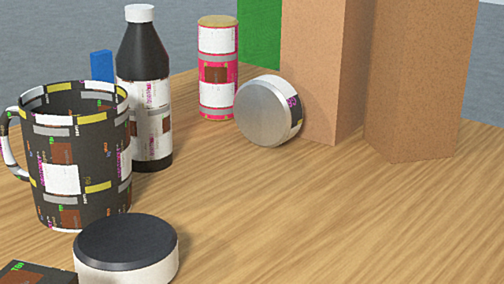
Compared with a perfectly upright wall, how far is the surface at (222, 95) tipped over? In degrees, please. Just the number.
0

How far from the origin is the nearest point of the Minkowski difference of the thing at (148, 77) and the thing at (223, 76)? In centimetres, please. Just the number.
11

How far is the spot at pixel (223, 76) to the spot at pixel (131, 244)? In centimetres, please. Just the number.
36

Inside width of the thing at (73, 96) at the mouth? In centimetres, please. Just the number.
10

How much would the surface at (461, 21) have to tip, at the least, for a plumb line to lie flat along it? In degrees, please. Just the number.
0

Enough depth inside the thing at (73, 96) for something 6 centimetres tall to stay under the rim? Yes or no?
Yes

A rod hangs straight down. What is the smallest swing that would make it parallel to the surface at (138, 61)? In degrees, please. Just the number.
23

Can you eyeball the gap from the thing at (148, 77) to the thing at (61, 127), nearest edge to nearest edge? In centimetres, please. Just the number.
4

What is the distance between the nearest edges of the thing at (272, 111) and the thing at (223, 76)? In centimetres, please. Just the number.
4

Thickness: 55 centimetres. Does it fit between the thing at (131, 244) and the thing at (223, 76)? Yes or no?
No

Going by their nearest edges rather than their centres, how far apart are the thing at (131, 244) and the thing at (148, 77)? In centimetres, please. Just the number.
14

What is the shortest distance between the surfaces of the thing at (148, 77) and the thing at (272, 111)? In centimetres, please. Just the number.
9

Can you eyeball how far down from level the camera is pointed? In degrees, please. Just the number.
24

